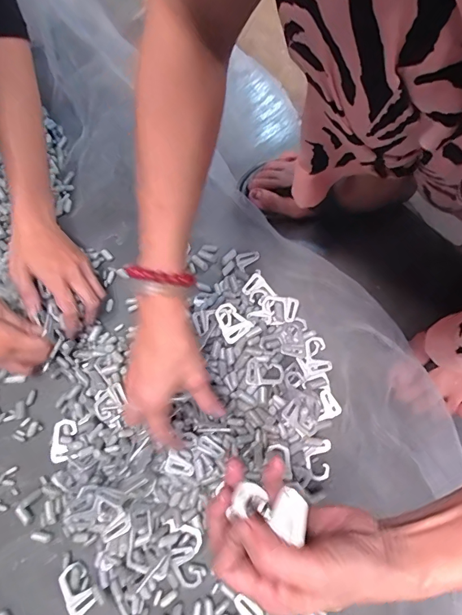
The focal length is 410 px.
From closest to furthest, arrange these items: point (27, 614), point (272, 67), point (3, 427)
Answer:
point (27, 614) < point (3, 427) < point (272, 67)

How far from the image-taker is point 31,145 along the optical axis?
494mm

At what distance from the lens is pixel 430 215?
720 millimetres

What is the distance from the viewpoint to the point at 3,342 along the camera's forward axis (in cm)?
42.2

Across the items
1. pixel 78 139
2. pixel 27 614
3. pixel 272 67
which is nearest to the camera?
pixel 27 614

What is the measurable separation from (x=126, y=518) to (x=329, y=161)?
1.235ft

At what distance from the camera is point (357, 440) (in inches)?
16.67

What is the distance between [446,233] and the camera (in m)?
0.72

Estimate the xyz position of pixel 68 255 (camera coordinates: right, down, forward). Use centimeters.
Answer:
(-17.9, -5.8, 45.4)

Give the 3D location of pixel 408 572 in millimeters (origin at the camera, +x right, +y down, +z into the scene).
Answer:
(108, 163, 252)

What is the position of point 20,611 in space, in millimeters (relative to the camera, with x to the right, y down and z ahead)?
(-201, 291, 393)

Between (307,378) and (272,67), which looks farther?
(272,67)

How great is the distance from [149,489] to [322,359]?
23.2cm

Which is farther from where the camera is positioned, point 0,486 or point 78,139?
point 78,139

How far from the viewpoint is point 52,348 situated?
448mm

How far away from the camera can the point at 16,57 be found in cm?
42.8

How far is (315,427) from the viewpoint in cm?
44.3

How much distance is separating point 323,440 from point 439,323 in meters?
0.17

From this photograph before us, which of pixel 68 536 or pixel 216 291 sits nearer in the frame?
pixel 68 536

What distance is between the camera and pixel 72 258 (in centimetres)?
45.8

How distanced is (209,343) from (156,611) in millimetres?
264

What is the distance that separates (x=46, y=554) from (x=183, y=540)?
138 mm

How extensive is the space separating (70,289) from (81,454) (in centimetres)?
17.8
